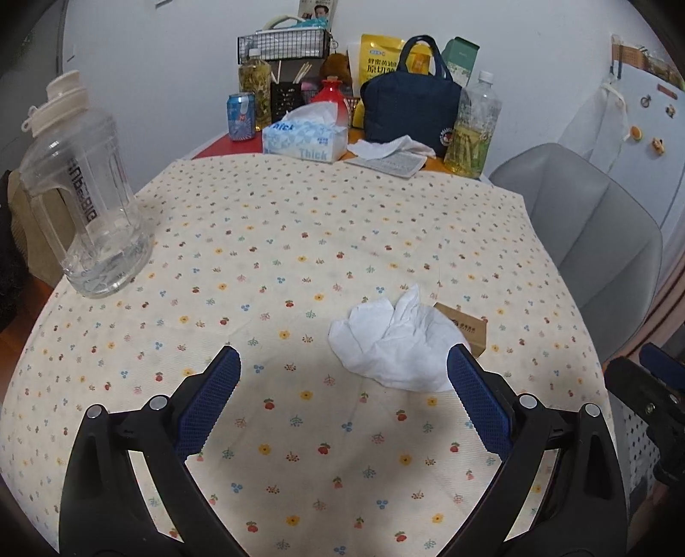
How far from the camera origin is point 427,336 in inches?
6.41

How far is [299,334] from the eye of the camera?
0.195 meters

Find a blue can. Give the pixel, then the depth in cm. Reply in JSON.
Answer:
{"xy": [241, 117], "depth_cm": 47.3}

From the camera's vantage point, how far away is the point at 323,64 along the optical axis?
23.47 inches

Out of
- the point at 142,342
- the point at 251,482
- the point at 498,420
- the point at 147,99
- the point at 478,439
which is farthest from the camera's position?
the point at 147,99

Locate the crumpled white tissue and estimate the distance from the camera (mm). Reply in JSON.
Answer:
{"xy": [395, 342], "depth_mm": 165}

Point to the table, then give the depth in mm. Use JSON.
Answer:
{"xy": [299, 240], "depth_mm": 271}

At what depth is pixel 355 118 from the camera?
614 millimetres

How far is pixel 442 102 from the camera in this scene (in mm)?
439

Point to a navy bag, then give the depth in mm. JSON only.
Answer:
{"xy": [409, 112], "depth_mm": 467}

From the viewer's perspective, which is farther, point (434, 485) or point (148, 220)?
point (148, 220)

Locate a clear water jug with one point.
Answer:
[85, 214]

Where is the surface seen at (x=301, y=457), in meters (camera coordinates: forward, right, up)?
(0.131, -0.025, -0.112)

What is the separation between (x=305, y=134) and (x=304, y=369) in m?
0.374

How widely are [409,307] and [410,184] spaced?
0.903 ft

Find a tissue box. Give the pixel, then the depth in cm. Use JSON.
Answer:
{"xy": [305, 139], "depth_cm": 39.6}

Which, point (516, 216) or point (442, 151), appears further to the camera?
point (442, 151)

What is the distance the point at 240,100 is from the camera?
1.470ft

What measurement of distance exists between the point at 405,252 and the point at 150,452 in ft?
0.884

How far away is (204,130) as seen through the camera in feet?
2.535

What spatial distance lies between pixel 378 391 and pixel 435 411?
0.144ft

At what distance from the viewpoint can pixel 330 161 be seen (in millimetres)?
415

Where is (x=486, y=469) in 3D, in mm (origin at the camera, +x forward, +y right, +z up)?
(124, 100, -135)
